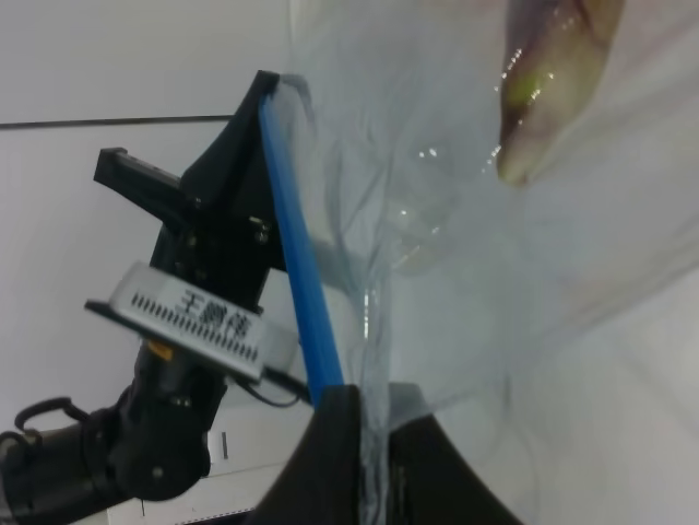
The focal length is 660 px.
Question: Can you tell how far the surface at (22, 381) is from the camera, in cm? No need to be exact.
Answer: ~71 centimetres

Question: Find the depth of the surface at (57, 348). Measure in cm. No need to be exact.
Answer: ~70 centimetres

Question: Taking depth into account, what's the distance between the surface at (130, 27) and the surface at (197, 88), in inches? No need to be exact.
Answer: ~3 inches

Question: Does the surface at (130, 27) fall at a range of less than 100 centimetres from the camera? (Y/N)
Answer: Y

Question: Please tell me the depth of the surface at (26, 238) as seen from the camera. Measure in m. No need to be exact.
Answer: ~0.65 metres

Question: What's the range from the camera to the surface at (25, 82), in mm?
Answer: ~566 millimetres

